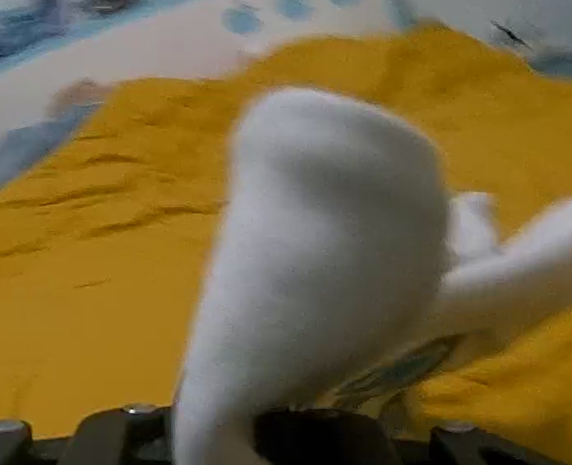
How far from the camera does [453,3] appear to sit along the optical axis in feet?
6.06

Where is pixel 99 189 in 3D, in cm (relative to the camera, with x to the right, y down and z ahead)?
(-42.2, -9.9, 134.9)

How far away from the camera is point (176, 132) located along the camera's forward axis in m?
1.48

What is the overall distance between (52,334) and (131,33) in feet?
4.39

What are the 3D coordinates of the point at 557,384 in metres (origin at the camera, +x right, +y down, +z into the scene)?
(0.184, 0.101, 0.376)

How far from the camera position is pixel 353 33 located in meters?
1.85

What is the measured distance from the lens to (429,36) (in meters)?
1.54

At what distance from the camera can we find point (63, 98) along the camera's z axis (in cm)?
186.9

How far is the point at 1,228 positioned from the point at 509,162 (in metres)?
1.02

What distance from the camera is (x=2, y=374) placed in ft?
2.21

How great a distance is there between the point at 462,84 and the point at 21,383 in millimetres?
1064

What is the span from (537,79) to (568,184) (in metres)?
0.60

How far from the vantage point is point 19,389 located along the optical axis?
62.6 cm

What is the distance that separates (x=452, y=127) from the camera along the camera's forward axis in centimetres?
102.6

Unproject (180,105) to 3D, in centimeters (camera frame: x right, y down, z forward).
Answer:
(-26.4, -32.1, 151.1)

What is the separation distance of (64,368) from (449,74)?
1.05m

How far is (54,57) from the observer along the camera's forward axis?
1832 millimetres
